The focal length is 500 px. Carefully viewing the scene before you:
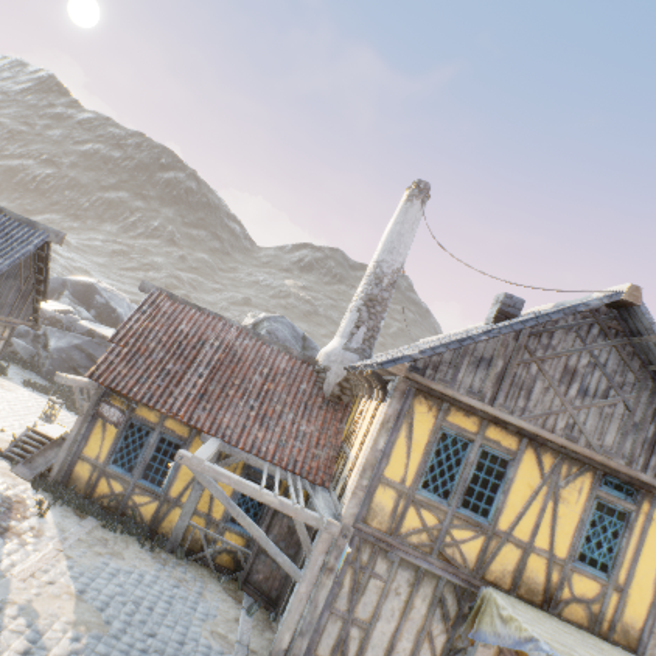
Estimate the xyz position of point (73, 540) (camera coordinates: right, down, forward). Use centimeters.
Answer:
(-542, 451, 1020)

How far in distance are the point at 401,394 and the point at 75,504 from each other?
326 inches

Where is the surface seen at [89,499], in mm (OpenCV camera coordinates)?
(-5902, 4236, 11831)

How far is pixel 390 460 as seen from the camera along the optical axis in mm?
9780

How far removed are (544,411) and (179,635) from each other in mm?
7804

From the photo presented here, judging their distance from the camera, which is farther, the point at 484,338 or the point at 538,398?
the point at 538,398

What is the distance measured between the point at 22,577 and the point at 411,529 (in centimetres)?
694

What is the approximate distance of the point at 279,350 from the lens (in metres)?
14.8

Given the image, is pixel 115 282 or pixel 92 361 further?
pixel 115 282

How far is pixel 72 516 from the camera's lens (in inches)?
439

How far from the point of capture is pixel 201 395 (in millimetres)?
12849

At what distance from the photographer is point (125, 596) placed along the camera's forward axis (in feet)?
30.4

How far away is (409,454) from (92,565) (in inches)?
262

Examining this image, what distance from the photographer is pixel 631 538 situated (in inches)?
396

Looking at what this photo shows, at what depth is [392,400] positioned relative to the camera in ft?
32.5

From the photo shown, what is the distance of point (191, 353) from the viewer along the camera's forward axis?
13651 millimetres

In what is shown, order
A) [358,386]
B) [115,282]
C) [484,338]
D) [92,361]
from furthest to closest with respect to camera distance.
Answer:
[115,282] → [92,361] → [358,386] → [484,338]

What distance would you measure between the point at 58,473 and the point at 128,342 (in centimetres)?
367

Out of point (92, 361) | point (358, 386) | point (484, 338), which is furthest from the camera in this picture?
point (92, 361)

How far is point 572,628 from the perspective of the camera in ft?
30.4

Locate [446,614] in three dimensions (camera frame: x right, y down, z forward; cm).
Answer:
(207, 516, 963)

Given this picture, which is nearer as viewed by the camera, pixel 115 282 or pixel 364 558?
pixel 364 558

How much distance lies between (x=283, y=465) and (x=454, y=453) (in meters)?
4.23
